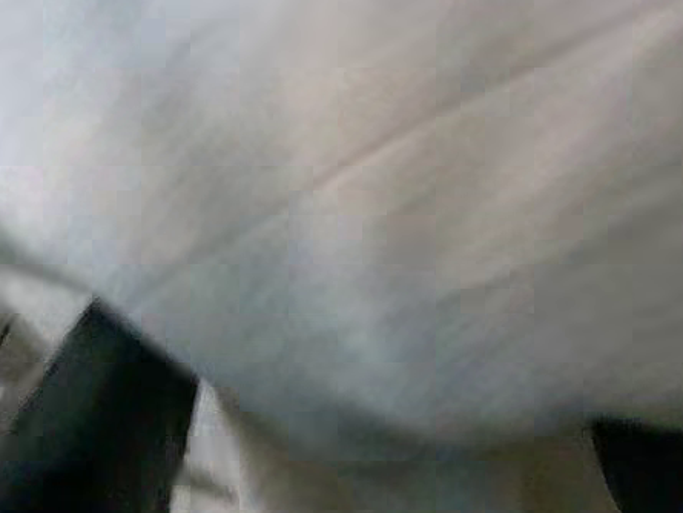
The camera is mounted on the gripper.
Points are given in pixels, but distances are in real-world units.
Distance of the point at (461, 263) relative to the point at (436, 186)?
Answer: 0.7 cm
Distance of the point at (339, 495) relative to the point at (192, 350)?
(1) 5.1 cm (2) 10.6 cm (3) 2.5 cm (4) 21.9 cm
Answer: 1
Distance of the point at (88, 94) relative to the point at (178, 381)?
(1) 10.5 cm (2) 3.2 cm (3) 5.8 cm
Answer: 2
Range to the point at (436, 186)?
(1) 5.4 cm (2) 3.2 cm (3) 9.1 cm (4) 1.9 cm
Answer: 1
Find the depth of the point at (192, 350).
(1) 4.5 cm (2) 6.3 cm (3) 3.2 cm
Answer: 2
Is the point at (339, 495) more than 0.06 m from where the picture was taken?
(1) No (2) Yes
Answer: 2
